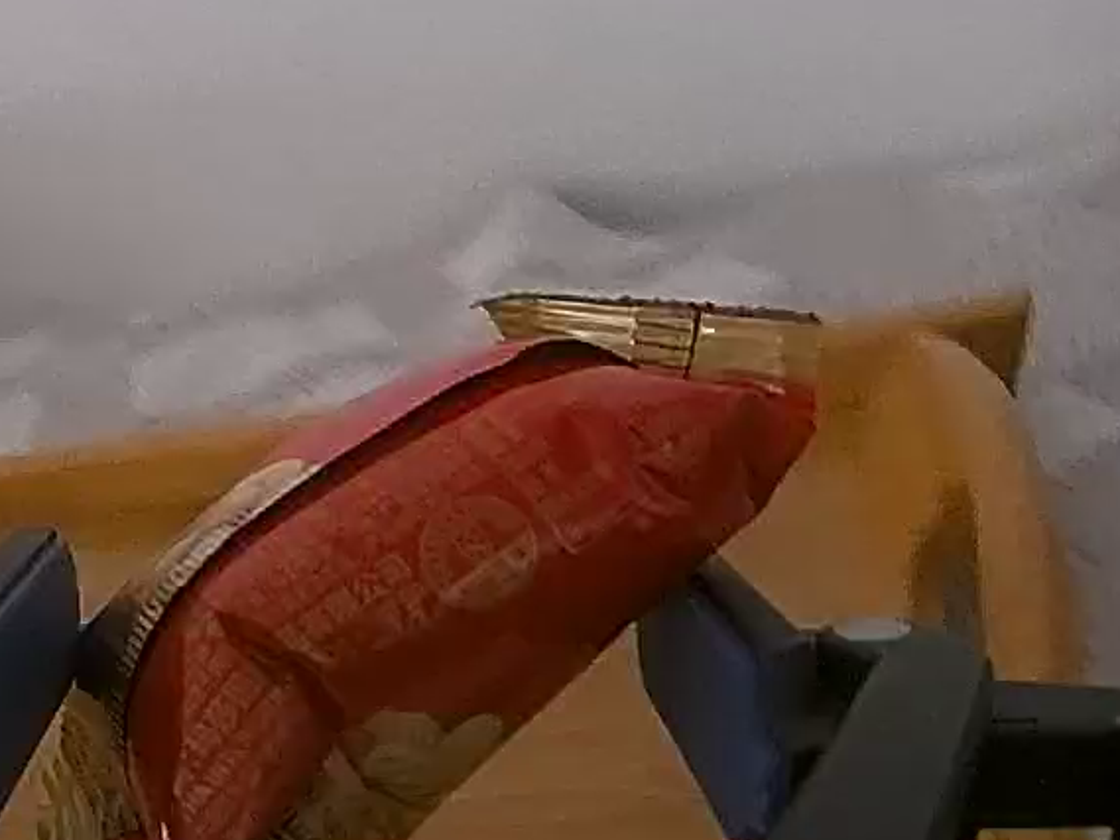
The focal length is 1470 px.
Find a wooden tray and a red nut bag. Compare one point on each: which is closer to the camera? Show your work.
Wooden tray: pixel (906, 508), depth ~ 24.9 cm
Red nut bag: pixel (392, 597), depth ~ 11.8 cm
Depths: 11.8 < 24.9
Closer: red nut bag
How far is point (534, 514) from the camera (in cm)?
12.1
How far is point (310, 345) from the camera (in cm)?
51.7
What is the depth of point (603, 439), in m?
0.12
